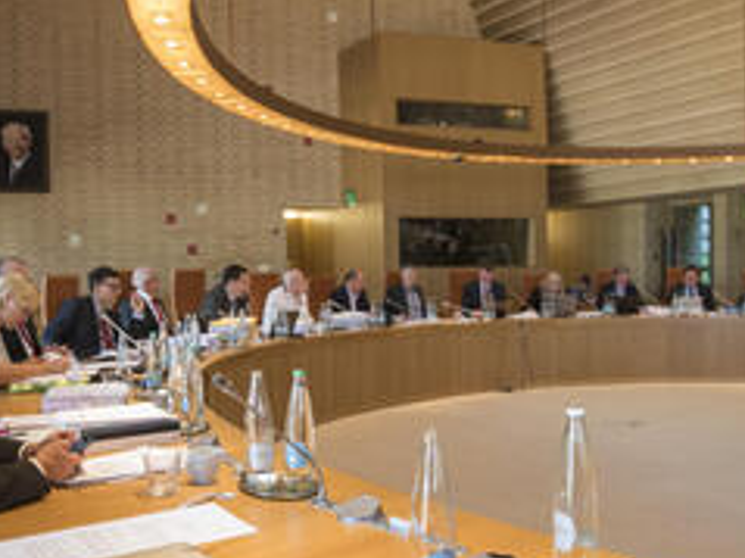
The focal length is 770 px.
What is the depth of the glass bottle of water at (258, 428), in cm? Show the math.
Opposite edges: (258, 370), (261, 474)
True size ≈ 26.1 cm
Apparent size = sqrt((261 - 258)^2 + (474 - 370)^2) = 104 px
Distance = focal length * true size / apparent size = 770 * 26.1 / 104 = 193.2 cm
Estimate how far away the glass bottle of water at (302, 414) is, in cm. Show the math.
Opposite edges: (296, 369), (301, 470)
True size ≈ 23.9 cm
Apparent size = sqrt((301 - 296)^2 + (470 - 369)^2) = 101 px
Distance = focal length * true size / apparent size = 770 * 23.9 / 101 = 182.2 cm
